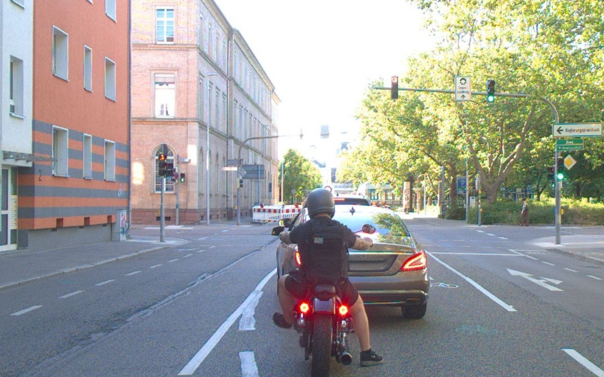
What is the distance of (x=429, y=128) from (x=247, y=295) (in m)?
57.4

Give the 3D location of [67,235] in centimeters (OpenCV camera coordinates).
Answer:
(-715, 136, 2536)

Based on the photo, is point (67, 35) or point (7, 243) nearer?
point (7, 243)

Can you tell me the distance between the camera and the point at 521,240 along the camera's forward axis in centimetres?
3235

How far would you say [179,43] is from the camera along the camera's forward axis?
48933 mm

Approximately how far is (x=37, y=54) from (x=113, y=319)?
44.1 feet

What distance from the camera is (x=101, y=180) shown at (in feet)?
92.6

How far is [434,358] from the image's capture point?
789 centimetres

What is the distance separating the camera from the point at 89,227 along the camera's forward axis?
90.1 ft

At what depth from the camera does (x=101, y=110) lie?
28.2m

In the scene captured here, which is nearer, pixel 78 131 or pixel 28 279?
pixel 28 279

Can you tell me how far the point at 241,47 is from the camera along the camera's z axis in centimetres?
6579

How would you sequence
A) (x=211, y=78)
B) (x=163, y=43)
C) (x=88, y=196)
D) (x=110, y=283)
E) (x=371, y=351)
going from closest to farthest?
1. (x=371, y=351)
2. (x=110, y=283)
3. (x=88, y=196)
4. (x=211, y=78)
5. (x=163, y=43)

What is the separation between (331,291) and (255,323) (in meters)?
3.59

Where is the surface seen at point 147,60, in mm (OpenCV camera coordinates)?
(-9104, -7229, 49014)

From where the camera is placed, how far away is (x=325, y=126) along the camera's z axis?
52062 mm

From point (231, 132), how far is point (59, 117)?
37076 millimetres

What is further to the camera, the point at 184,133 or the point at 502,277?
the point at 184,133

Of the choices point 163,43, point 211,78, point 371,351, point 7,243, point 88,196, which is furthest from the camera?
point 163,43

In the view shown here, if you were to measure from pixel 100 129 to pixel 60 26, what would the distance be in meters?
4.65

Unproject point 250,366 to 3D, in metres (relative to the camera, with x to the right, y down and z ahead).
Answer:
(-0.47, 1.57, 7.57)

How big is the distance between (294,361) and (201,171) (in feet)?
146

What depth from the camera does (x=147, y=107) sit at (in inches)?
1929
